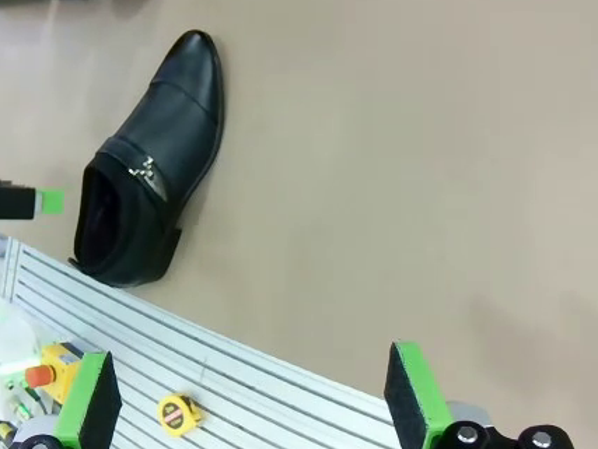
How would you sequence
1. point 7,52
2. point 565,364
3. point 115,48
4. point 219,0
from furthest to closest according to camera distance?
point 7,52 > point 115,48 > point 219,0 > point 565,364

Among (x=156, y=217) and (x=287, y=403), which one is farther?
(x=287, y=403)

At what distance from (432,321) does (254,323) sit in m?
0.170

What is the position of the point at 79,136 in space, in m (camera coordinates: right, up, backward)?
(-0.280, 0.113, -0.603)

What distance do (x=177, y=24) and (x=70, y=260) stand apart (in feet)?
1.011

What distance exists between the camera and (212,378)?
666mm

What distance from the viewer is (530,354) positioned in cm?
36.8

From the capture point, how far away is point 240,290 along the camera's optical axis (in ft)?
1.598

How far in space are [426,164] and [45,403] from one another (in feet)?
2.465

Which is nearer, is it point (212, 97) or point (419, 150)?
point (419, 150)

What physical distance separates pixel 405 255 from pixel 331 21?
0.224m

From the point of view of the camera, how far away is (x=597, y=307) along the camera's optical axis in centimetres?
34.6

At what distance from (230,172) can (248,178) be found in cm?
2.3

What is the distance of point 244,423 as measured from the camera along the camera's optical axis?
640 millimetres

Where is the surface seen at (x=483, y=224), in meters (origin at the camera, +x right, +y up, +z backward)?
(0.148, -0.001, -0.389)

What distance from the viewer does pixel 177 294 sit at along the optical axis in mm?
522

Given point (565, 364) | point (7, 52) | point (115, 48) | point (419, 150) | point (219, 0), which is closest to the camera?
point (565, 364)

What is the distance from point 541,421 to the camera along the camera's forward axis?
0.359 meters

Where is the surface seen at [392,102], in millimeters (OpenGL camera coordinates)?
(82, 104, -425)

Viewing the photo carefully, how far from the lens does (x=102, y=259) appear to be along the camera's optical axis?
465 millimetres

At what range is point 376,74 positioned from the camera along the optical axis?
43.2 centimetres

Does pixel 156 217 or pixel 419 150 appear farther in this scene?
pixel 156 217

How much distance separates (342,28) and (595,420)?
1.323 feet
